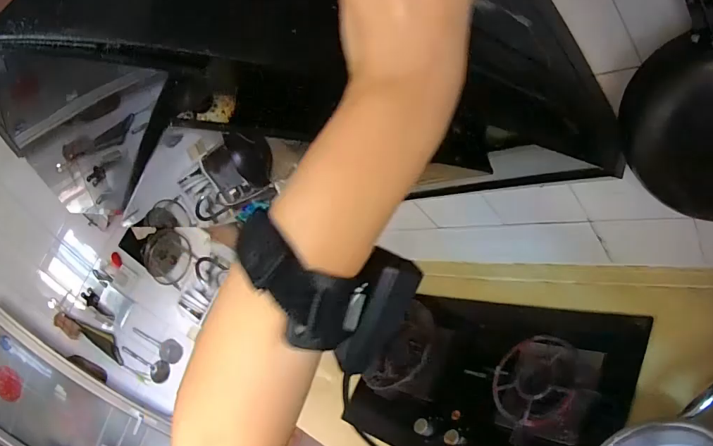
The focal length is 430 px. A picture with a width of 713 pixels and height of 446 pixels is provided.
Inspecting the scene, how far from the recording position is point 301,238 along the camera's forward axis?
0.186 metres

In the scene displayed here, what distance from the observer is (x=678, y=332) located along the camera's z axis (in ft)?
2.032

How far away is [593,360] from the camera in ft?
2.251

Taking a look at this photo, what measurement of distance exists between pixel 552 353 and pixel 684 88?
0.574 m

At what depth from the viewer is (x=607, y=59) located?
441 millimetres

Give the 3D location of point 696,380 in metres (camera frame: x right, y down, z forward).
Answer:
(0.574, 0.272, 0.540)

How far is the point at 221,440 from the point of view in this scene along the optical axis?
0.176 m

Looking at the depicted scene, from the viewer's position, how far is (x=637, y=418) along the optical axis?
0.563 m

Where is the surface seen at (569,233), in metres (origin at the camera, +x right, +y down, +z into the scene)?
(0.426, 0.016, 0.797)

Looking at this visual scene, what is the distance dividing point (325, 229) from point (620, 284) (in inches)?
30.51

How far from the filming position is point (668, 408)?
53.6cm

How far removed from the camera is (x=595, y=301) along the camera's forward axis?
2.544 ft

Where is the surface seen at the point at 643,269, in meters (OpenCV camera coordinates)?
(0.546, 0.083, 0.697)

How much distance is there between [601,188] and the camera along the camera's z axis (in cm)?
70.2
